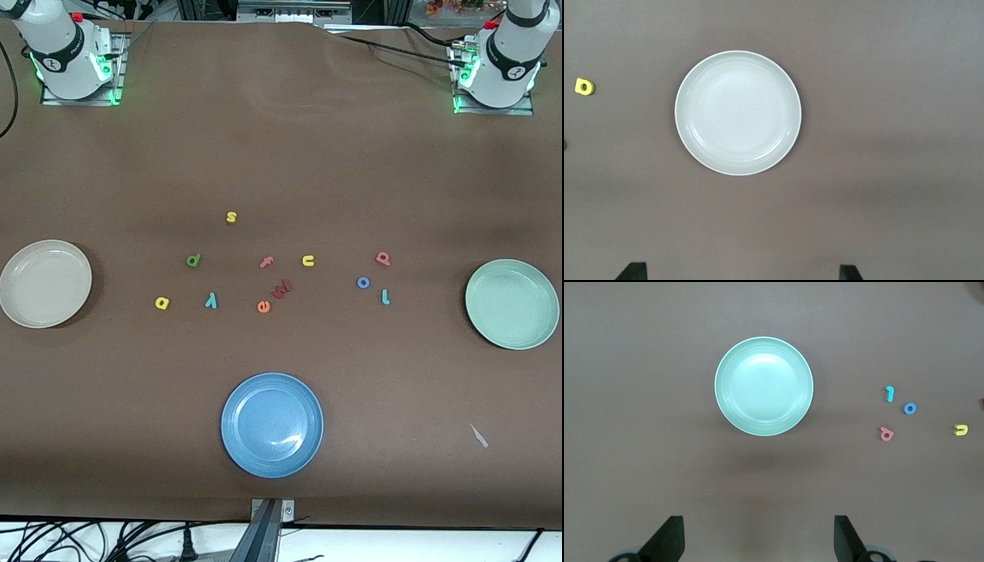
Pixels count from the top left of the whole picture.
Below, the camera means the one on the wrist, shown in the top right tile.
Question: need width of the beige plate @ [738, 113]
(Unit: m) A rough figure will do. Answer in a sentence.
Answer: The physical width of the beige plate @ [738, 113] comes out to 0.20 m.

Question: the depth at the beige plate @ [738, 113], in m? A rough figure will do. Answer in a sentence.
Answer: The distance from the camera to the beige plate @ [738, 113] comes out to 0.53 m.

